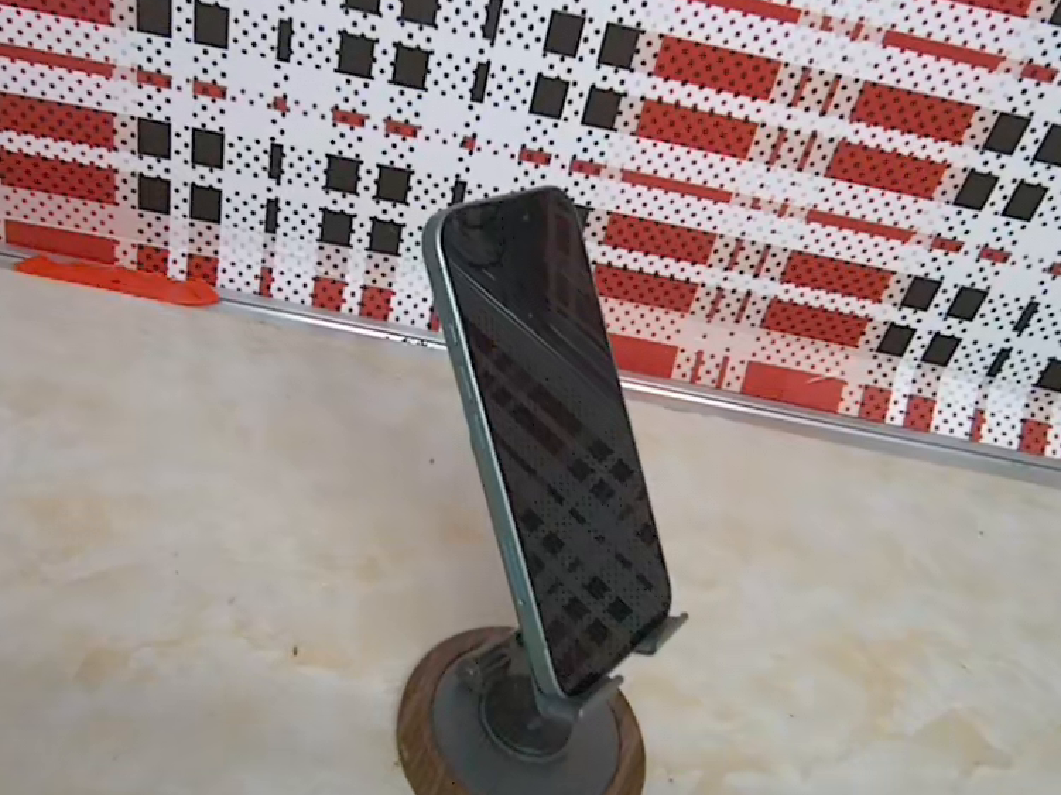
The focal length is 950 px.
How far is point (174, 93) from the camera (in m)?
0.541
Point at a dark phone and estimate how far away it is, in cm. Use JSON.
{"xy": [503, 246], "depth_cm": 29.5}
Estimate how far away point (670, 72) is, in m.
0.527
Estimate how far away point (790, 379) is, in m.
0.637
